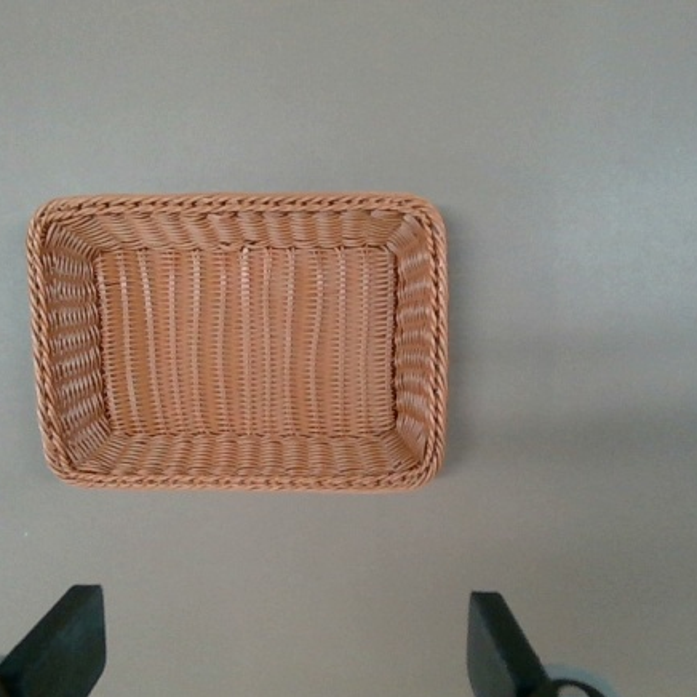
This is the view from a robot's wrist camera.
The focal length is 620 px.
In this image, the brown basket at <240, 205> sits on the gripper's left.
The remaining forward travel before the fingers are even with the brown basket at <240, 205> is 0.353 metres.
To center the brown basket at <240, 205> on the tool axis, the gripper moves 0.060 metres to the left and 0.182 metres up.
